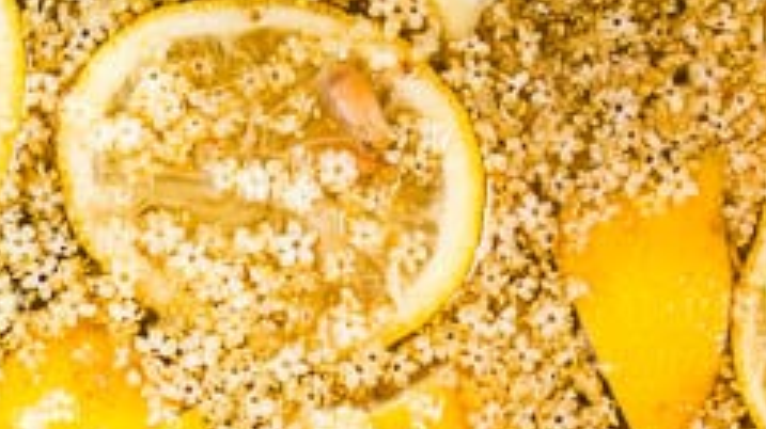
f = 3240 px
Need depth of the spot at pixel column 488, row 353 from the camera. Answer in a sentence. The depth of the spot at pixel column 488, row 353 is 0.452 m.
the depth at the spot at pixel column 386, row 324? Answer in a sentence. In camera coordinates, the spot at pixel column 386, row 324 has a depth of 0.449 m.
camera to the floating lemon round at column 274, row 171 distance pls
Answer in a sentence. The camera sees the floating lemon round at column 274, row 171 at a depth of 0.449 m.
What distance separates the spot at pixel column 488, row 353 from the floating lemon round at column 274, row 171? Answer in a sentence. The distance separating the spot at pixel column 488, row 353 and the floating lemon round at column 274, row 171 is roughly 0.039 m.
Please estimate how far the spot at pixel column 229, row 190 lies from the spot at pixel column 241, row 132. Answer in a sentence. The segment joining the spot at pixel column 229, row 190 and the spot at pixel column 241, row 132 has a length of 0.008 m.
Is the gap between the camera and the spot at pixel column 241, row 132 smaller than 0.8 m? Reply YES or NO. YES.
